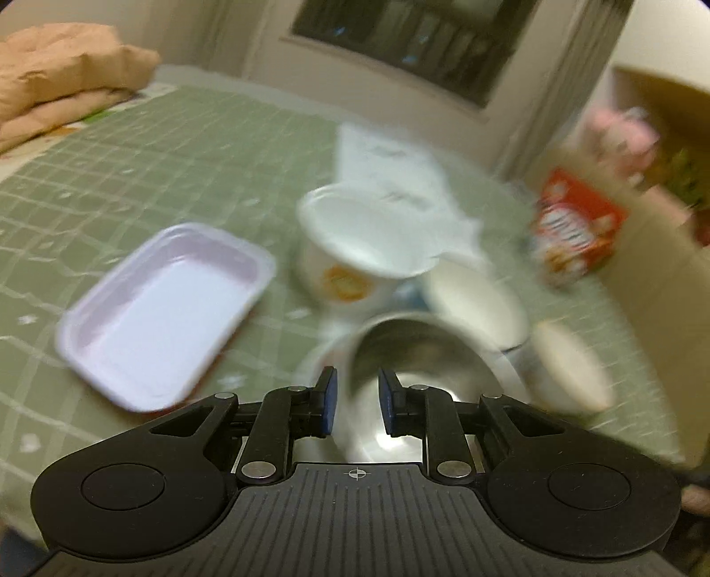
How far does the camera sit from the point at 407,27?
1.661 m

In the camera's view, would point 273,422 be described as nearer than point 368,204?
Yes

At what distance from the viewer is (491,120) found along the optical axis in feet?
6.335

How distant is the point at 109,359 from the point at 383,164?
717 mm

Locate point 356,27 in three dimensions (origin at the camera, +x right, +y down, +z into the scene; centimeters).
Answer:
(0.4, -174.9, 167.2)

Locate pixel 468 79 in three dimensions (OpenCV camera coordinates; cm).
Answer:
(77.5, -146.5, 184.6)

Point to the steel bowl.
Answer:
[417,351]

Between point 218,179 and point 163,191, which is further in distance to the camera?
point 218,179

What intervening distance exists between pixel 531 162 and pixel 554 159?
787 millimetres

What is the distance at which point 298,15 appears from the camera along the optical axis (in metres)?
1.601

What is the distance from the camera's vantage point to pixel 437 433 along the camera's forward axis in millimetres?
74

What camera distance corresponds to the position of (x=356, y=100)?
6.349ft

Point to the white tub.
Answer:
(355, 249)

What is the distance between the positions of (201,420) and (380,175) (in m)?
0.689

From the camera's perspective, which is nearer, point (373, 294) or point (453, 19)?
point (373, 294)

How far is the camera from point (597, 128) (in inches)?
42.77

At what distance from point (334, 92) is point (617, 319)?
6.639ft

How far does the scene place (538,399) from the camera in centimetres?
34.8

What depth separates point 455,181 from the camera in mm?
916
